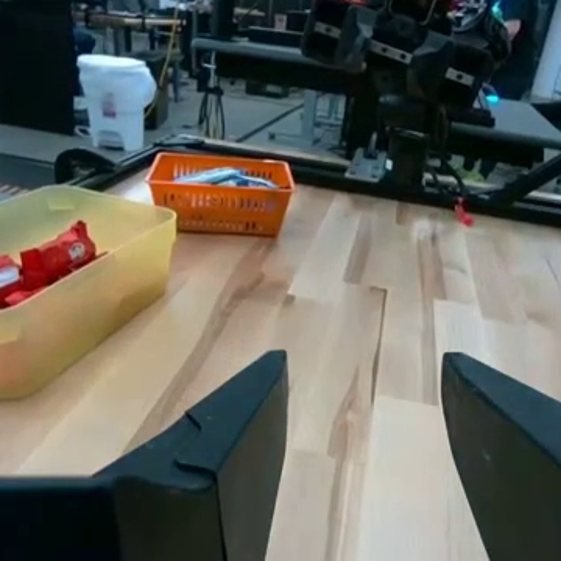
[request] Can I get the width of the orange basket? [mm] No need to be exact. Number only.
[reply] 139
